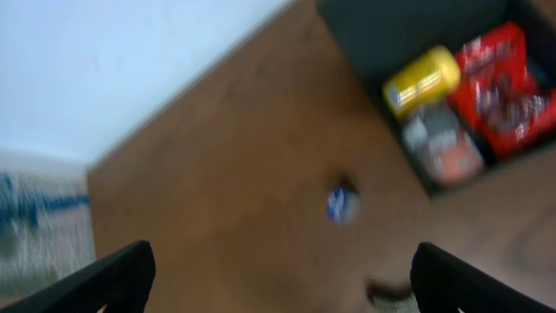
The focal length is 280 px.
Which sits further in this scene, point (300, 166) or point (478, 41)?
point (300, 166)

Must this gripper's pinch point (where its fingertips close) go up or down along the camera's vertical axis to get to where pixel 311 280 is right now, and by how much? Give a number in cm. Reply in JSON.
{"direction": "down", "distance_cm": 16.3}

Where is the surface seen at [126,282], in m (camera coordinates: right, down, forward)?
(-0.045, 0.037, 0.082)

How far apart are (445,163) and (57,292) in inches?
14.49

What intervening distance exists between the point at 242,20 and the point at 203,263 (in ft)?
1.677

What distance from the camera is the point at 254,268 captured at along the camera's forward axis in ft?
1.634

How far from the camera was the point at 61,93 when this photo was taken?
61.4 centimetres

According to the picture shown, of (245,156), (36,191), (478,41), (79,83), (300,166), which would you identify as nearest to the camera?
(478,41)

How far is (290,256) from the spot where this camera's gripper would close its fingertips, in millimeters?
401

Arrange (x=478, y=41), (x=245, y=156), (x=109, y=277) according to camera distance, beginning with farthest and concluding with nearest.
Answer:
(x=245, y=156)
(x=478, y=41)
(x=109, y=277)

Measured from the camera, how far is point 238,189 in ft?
1.803

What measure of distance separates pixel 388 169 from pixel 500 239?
0.160 m

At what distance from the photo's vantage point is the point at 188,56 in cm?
64.0

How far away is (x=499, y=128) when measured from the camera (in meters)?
0.343

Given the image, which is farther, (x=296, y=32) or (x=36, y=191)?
(x=36, y=191)

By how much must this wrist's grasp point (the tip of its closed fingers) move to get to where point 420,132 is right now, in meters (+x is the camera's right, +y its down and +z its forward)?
(0.179, -0.064, 0.260)

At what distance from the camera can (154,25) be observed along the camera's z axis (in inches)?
21.95

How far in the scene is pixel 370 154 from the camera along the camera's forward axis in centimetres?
44.6

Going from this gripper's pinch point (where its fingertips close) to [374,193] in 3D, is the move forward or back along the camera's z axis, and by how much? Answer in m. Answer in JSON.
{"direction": "forward", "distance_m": 0.335}

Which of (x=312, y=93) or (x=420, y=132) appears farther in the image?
(x=312, y=93)

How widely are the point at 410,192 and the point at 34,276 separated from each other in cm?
80.5

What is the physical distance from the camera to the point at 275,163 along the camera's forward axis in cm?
52.2

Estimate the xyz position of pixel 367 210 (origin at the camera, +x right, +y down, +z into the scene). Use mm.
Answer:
(134, 83, 430)

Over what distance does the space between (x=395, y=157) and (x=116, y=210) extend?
671 millimetres

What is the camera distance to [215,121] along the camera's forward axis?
2.017 ft

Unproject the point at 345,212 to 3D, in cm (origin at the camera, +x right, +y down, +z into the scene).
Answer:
(8.8, 7.5, 38.0)

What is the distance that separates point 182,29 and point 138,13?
83 mm
